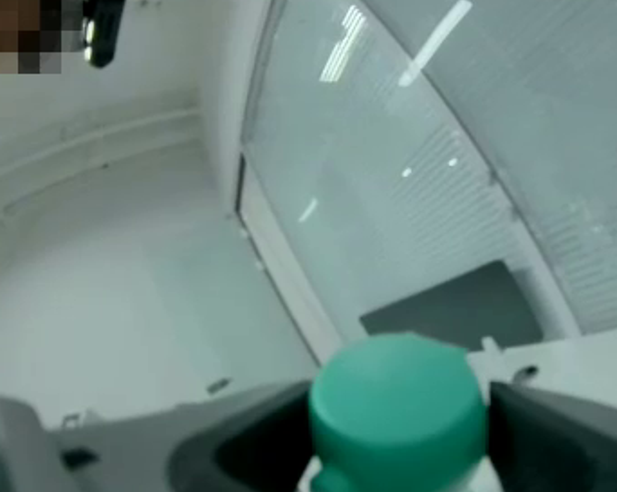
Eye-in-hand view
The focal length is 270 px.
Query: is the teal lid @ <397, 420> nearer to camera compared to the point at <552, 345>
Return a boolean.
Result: True
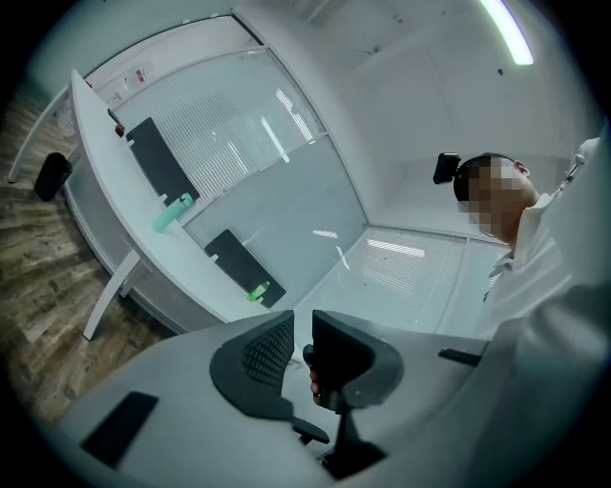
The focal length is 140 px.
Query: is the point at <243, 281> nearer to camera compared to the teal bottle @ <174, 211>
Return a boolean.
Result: False
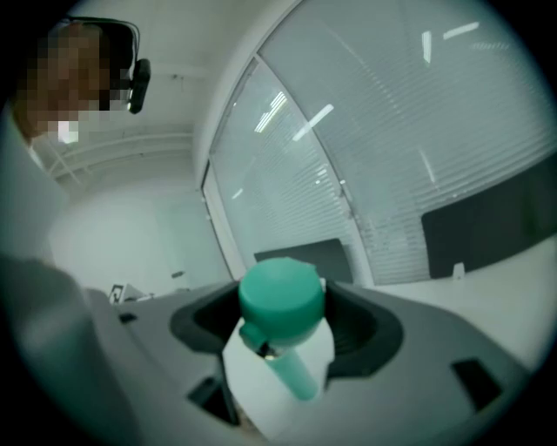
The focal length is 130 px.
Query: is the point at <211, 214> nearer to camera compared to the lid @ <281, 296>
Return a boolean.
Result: False
